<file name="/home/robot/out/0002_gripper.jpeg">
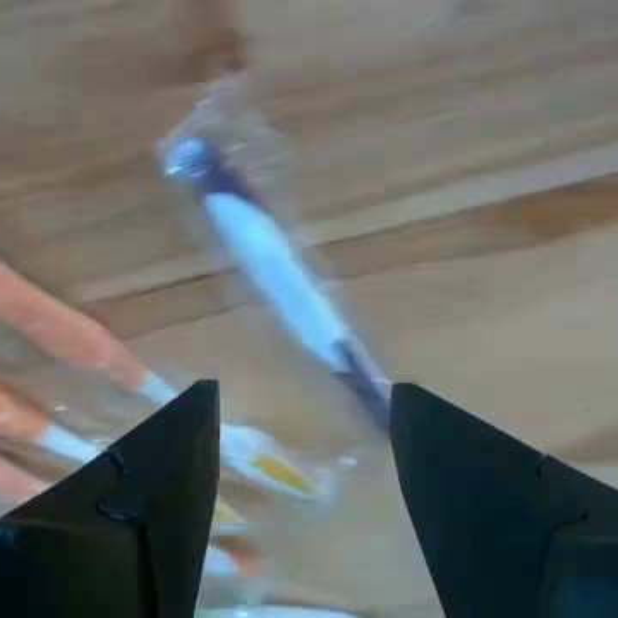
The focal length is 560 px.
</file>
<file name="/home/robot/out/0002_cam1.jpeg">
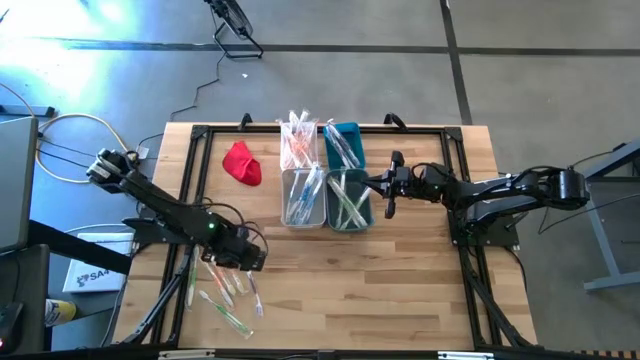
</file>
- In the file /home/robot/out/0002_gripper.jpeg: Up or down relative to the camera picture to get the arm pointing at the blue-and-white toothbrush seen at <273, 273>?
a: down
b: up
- b
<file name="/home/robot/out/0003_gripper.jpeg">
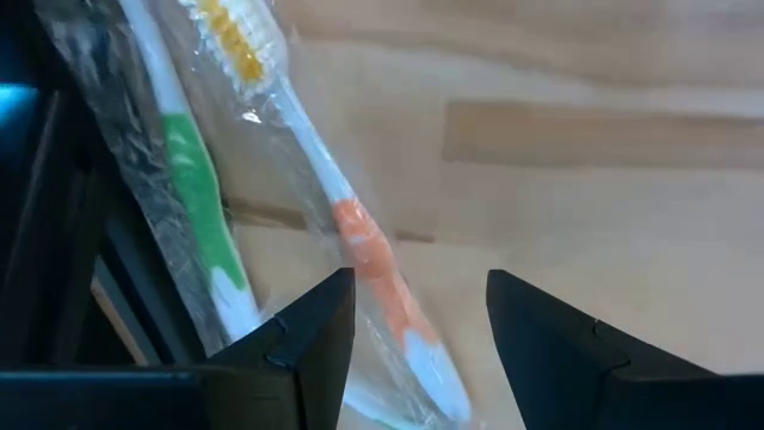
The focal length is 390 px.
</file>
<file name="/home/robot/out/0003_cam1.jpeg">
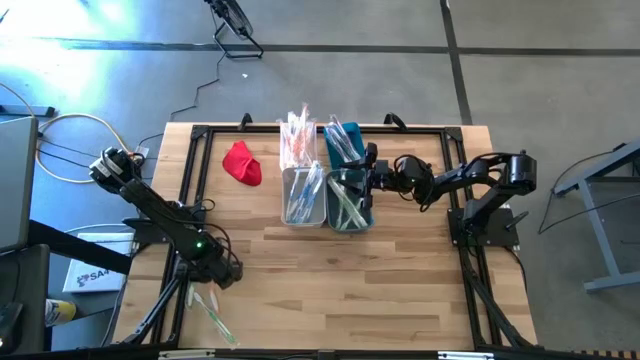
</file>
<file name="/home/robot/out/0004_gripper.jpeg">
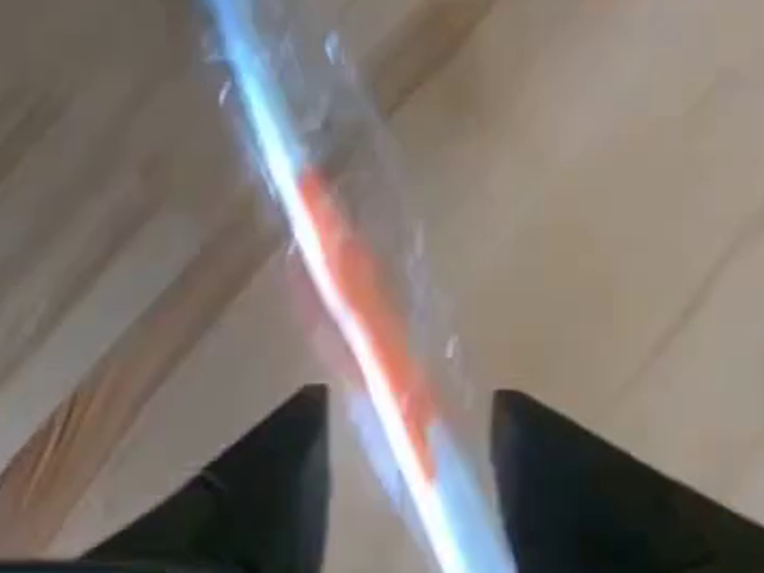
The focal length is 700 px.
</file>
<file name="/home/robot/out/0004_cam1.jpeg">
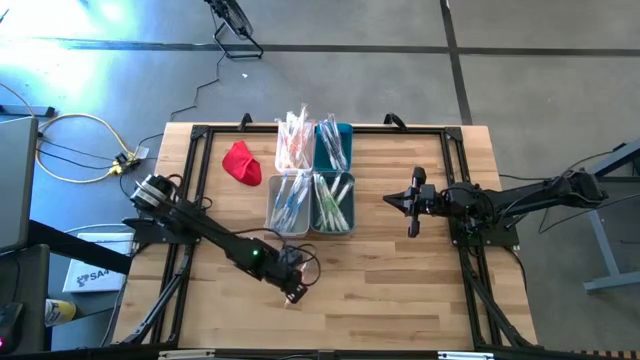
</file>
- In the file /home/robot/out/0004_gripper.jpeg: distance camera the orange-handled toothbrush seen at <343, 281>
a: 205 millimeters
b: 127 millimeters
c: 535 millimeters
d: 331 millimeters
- b
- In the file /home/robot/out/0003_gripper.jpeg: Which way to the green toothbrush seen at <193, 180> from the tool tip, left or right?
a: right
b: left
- b
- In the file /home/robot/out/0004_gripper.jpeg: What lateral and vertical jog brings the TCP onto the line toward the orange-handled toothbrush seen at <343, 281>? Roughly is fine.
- Left by 10 millimeters; up by 16 millimeters.
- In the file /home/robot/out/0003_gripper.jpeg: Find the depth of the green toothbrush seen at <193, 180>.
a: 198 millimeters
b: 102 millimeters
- b
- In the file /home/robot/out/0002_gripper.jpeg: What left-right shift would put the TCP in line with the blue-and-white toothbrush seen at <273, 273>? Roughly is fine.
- Left by 4 millimeters.
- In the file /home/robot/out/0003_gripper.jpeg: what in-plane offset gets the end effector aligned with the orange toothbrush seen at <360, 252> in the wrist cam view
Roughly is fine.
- Left by 17 millimeters; up by 8 millimeters.
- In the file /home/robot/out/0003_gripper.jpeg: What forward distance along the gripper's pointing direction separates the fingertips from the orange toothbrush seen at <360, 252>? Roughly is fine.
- 6 millimeters.
